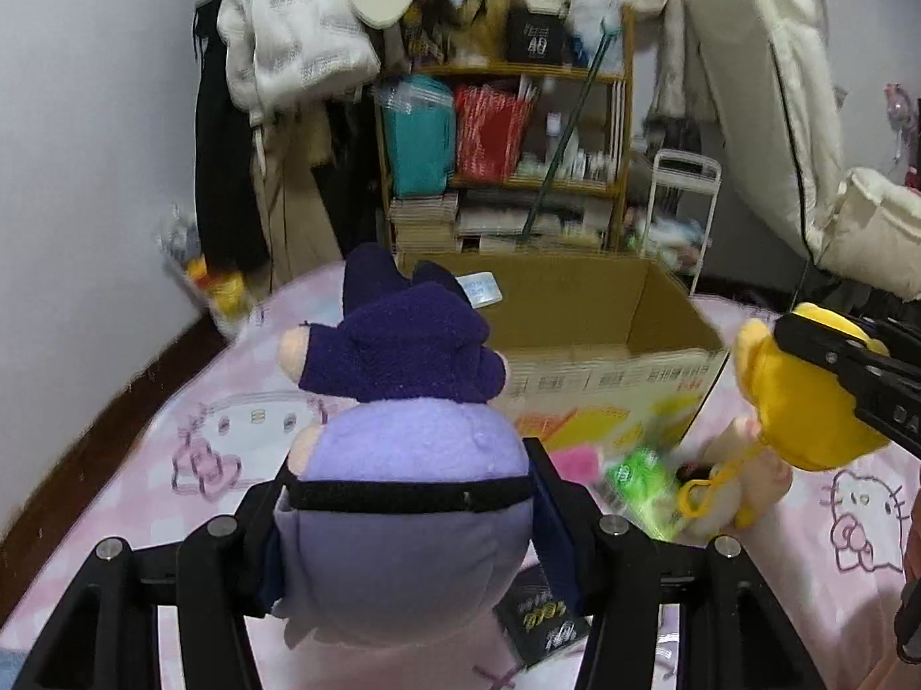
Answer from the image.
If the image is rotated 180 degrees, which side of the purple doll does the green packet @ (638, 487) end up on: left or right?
left
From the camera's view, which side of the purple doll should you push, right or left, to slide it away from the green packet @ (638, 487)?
right
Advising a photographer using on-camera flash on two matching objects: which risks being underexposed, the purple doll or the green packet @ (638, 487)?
the green packet
